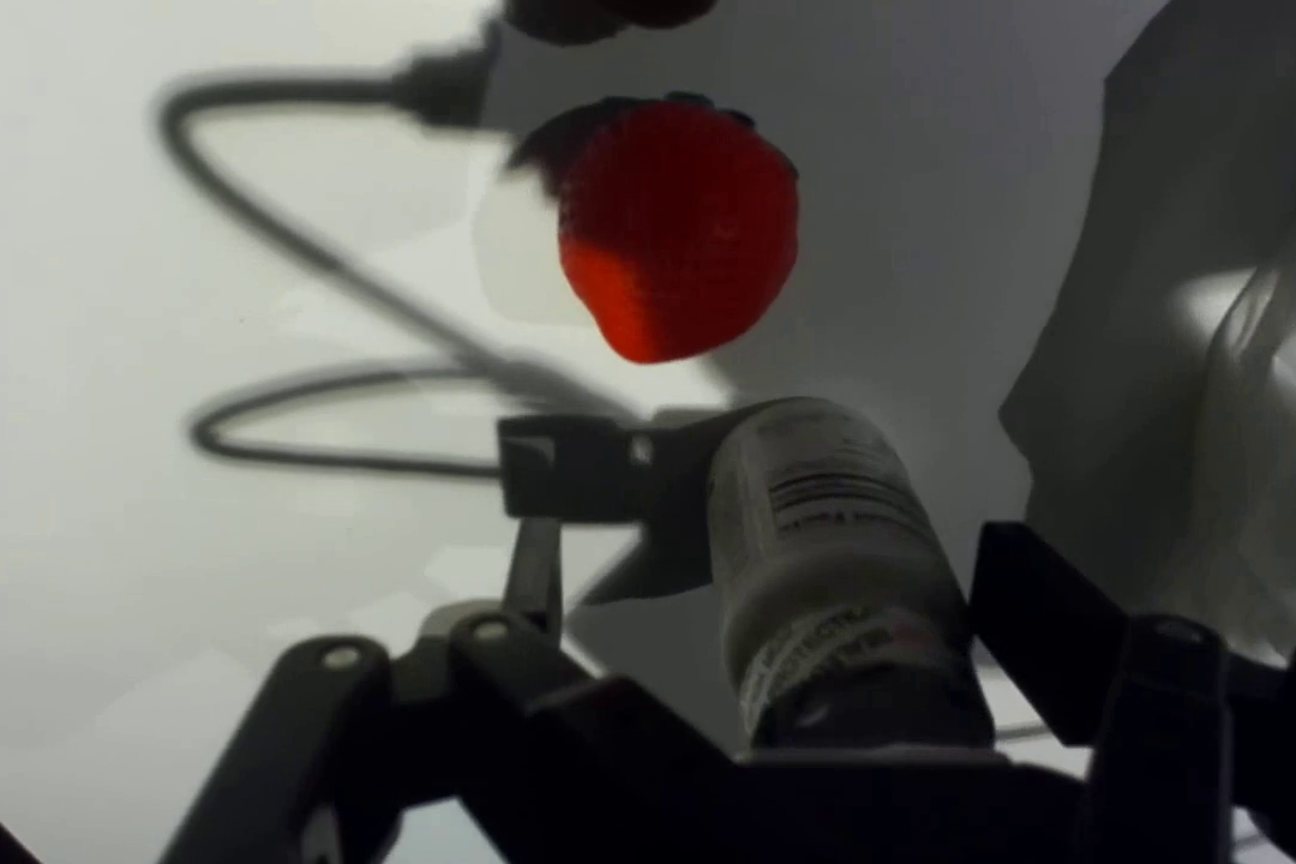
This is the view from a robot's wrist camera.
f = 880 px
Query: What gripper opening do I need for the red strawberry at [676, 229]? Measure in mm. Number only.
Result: 43
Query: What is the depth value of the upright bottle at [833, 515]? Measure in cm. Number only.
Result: 17.2
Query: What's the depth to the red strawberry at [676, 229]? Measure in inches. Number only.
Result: 5.6
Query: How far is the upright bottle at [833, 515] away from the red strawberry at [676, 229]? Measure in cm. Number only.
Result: 6.5
